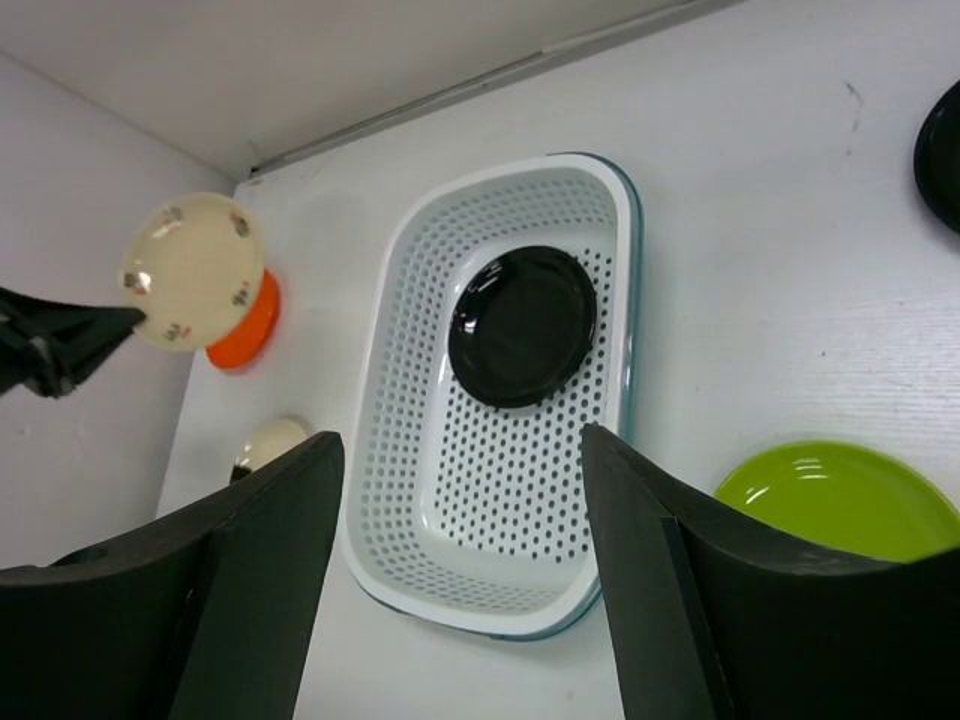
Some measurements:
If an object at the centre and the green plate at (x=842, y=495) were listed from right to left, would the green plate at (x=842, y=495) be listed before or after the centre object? before
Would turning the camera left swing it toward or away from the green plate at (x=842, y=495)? away from
